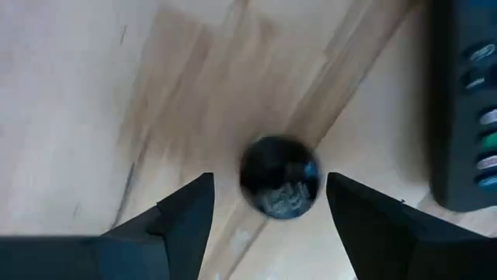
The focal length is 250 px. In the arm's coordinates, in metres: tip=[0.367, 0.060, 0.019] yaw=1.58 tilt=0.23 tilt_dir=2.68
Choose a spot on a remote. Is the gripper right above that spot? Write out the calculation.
Remote: at (466, 110)
Where the gripper would land: (273, 186)
Gap right in the picture: about 0.077 m
Gap up in the picture: about 0.032 m
Picture right, in the arm's axes = (cos(yaw), sin(yaw)) = (cos(1.58), sin(1.58)) = (-0.009, 1.000)
Picture up, in the arm's axes = (-sin(yaw), cos(yaw)) = (-1.000, -0.009)
Move = gap right * picture right + gap up * picture up = 0.077 * (-0.009, 1.000) + 0.032 * (-1.000, -0.009) = (-0.033, 0.077) m
Goal = tip + move = (0.367, 0.060) + (-0.033, 0.077) = (0.334, 0.137) m
Distance to move = sqrt((-0.033)^2 + 0.077^2) = 0.084 m
Lined up (within 0.02 m)? 0.084 >= 0.02, so no
